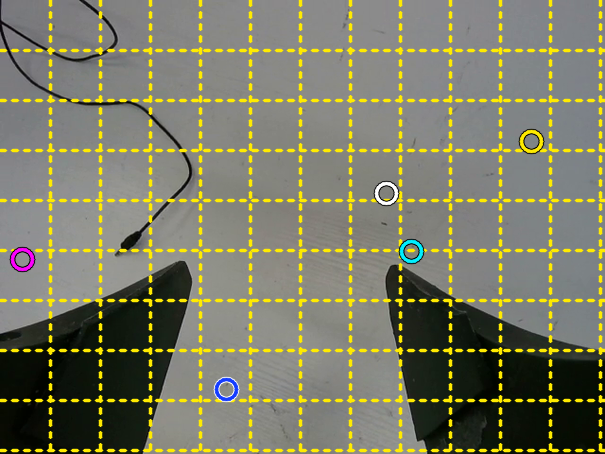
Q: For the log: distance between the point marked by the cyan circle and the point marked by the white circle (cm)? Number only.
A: 5.0
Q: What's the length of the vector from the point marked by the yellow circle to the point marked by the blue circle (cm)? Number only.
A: 30.7
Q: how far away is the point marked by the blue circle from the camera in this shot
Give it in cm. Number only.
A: 27.9
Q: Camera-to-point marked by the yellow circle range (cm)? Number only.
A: 29.1
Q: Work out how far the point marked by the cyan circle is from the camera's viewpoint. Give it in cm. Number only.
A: 28.5
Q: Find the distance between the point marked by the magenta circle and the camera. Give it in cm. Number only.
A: 31.7
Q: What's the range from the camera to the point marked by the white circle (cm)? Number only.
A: 29.5
